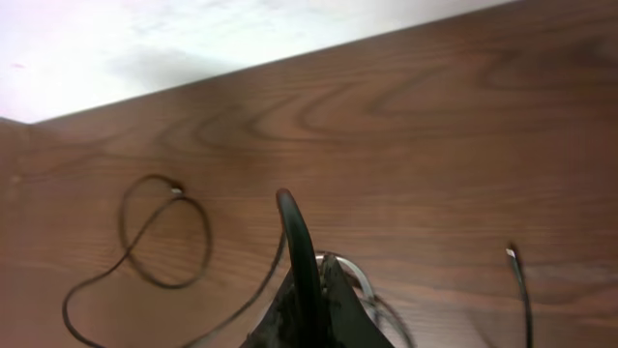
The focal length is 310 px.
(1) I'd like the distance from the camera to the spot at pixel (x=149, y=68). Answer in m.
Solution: Maybe 0.528 meters.
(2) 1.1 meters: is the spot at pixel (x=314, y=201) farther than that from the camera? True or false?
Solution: false
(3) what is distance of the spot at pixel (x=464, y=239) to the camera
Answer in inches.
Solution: The spot at pixel (x=464, y=239) sits about 13.8 inches away.
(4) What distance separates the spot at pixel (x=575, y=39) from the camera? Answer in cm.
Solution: Estimated at 33.8 centimeters.
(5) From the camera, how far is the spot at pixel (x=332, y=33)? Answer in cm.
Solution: Its depth is about 43.3 centimeters.
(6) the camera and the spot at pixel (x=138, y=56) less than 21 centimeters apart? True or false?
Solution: false
